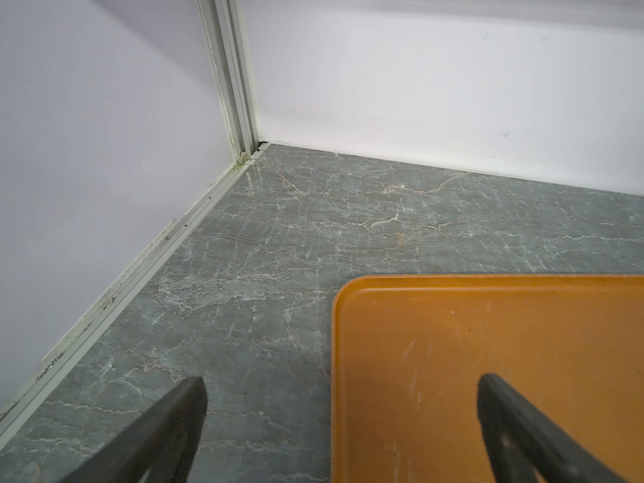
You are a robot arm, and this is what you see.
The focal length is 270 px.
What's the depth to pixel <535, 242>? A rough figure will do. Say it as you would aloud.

Twenty-eight centimetres.

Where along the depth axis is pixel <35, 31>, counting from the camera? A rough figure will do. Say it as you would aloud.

Twenty-one centimetres.

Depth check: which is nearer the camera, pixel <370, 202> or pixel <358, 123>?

Pixel <370, 202>.

